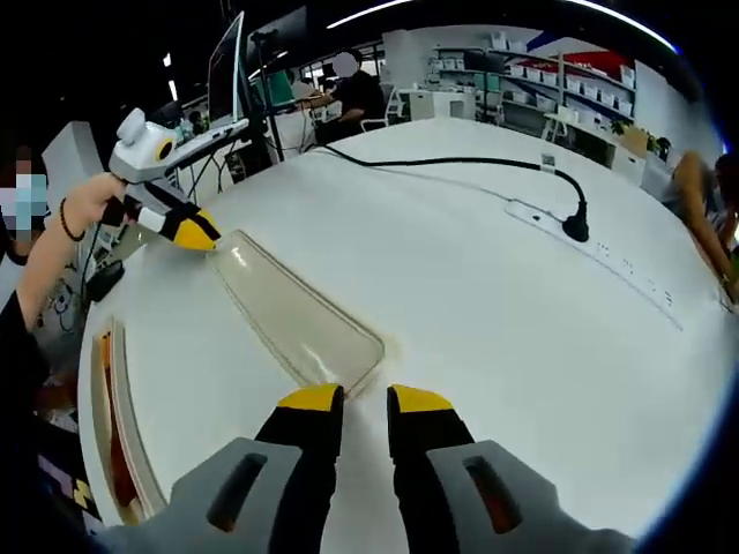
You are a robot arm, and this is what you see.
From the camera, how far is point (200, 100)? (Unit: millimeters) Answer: about 2969mm
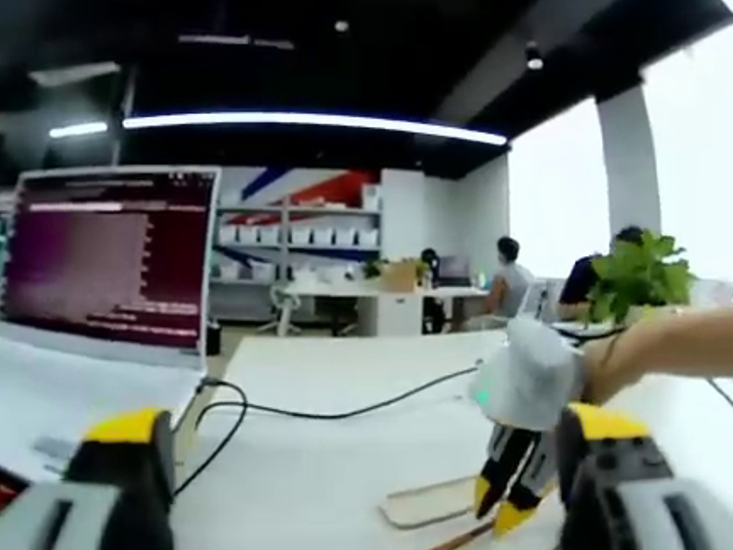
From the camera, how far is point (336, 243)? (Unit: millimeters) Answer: about 5217mm
